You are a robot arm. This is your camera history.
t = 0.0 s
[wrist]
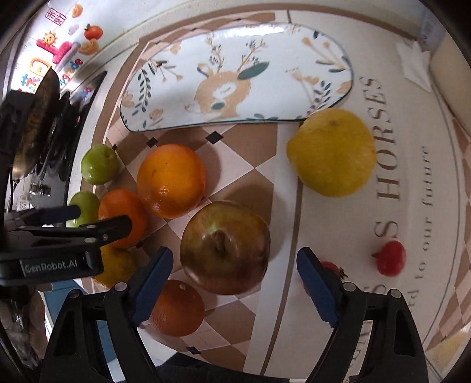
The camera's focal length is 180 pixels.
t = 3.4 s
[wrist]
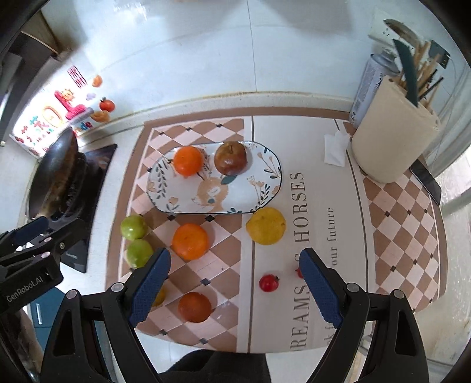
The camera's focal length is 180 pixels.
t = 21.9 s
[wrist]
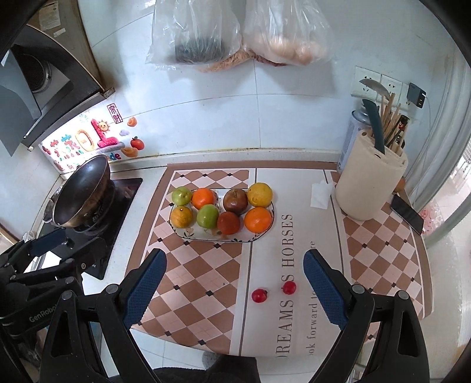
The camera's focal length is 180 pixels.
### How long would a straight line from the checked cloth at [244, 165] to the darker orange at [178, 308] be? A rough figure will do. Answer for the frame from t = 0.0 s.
They're about 13 centimetres apart.

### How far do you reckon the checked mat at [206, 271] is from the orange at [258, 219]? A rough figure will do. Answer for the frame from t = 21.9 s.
That's roughly 17 centimetres.

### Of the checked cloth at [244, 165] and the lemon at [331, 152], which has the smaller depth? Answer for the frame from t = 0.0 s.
The closer one is the lemon.

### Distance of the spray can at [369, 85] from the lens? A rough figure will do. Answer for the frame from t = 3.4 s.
It's roughly 26 centimetres from the lens.

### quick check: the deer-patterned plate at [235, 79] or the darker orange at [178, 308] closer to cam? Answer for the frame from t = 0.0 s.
The darker orange is nearer.

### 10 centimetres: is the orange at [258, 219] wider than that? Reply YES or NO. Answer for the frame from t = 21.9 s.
NO

